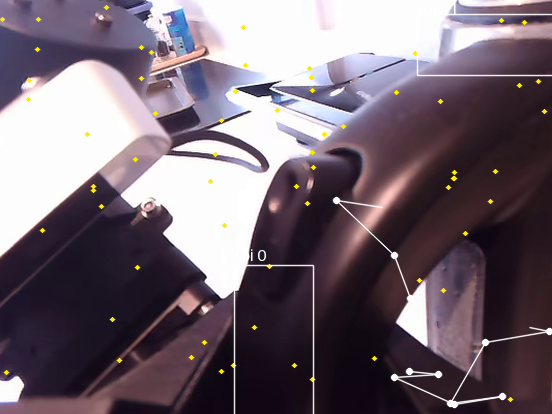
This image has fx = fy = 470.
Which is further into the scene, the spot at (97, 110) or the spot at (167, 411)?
the spot at (97, 110)
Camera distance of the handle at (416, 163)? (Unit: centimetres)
7.6 cm
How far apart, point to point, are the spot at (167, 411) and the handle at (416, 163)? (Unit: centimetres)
5.6 cm
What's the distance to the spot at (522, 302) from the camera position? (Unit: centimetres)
10.4 cm
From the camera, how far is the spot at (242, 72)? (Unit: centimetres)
105.8 cm
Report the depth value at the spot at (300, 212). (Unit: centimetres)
7.8 cm
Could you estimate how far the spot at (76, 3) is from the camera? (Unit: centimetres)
16.6 cm
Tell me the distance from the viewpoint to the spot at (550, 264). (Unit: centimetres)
10.0 cm
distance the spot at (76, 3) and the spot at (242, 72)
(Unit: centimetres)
92.2 cm
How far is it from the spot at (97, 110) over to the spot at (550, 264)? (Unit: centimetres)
10.8 cm
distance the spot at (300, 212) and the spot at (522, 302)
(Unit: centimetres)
6.1 cm
